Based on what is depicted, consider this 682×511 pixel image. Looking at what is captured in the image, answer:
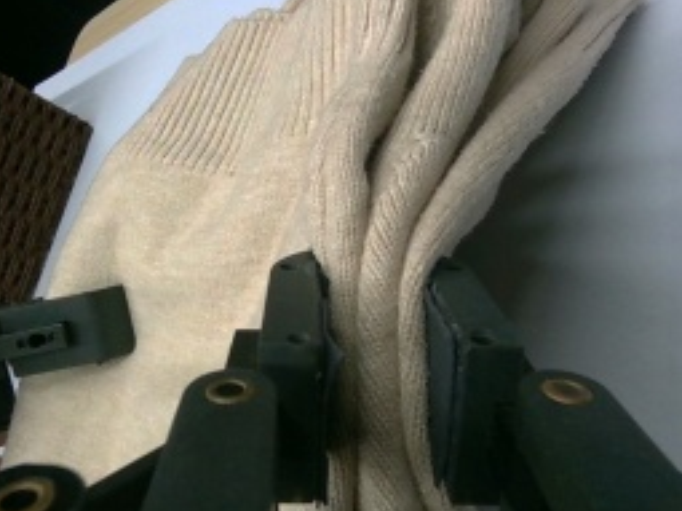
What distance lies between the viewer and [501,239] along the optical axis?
0.184 m

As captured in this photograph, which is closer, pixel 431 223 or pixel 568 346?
pixel 431 223

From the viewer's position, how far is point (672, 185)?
0.513ft

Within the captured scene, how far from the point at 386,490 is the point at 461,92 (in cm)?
6.5

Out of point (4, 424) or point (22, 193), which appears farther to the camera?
point (22, 193)

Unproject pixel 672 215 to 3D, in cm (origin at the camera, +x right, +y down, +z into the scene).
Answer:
(8.6, -1.0, 15.4)

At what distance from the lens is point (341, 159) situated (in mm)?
98

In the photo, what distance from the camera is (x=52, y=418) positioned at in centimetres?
21.1

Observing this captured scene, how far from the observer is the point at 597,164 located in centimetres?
17.2

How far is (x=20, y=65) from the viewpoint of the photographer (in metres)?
1.287

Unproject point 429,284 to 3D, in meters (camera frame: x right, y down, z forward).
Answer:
(0.014, 0.005, 0.094)

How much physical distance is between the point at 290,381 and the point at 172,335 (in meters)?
0.128

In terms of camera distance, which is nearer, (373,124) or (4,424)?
(373,124)

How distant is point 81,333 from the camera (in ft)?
0.636

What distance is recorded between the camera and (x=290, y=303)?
8.6 centimetres

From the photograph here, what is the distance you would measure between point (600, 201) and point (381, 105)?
93mm

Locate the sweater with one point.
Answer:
[207, 212]

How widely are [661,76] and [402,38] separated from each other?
0.101m
